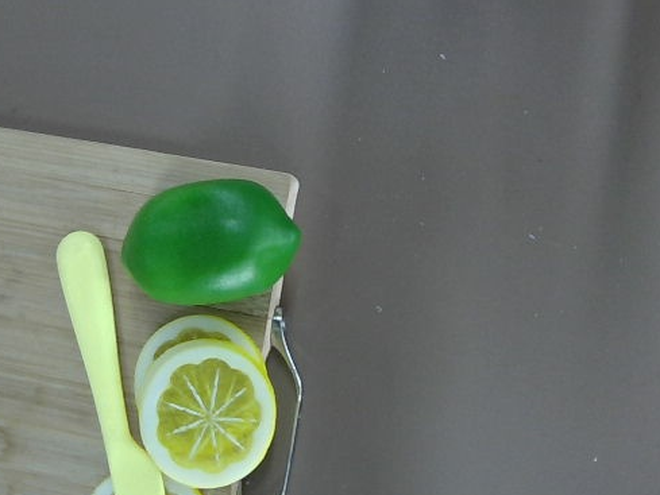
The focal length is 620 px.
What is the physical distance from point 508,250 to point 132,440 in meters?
0.185

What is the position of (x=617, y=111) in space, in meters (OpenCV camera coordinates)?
(0.128, -0.061, 0.277)

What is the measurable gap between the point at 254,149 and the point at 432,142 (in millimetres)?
83

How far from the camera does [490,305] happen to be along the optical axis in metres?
0.282

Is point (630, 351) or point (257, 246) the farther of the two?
point (630, 351)

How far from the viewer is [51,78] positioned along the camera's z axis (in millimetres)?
304

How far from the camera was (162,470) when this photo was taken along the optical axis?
26.1cm

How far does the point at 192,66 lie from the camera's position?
29.7 centimetres

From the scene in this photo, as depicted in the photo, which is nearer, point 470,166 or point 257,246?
point 257,246

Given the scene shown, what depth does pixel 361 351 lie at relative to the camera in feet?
0.942

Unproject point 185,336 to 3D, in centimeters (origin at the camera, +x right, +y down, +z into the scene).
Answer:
(-6.2, 3.8, 26.9)

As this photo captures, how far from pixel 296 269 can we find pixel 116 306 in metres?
0.082

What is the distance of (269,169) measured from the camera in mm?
292

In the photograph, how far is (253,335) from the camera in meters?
0.275

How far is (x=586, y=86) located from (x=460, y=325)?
0.398 feet

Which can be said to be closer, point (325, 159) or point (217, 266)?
point (217, 266)

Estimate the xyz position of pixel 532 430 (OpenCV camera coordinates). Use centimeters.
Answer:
(9.0, 8.2, 27.9)

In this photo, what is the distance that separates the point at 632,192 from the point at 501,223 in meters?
0.058

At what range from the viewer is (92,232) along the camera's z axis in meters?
0.283

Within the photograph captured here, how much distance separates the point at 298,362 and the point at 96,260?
101 mm

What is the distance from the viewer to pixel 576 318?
0.278 meters
